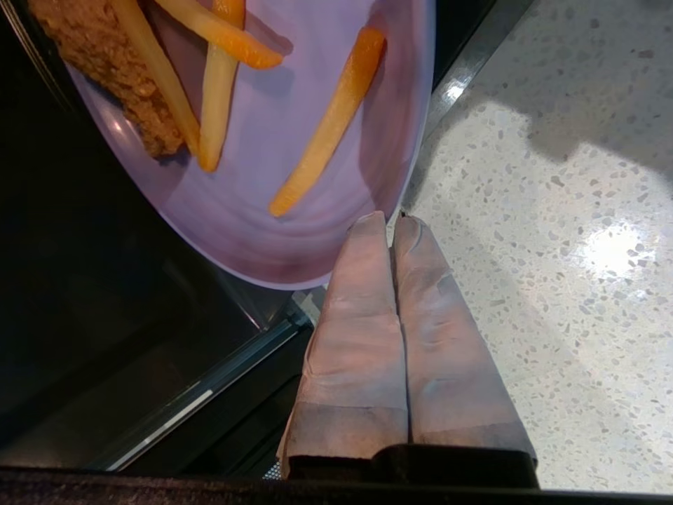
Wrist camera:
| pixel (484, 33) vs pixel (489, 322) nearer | pixel (484, 33) |
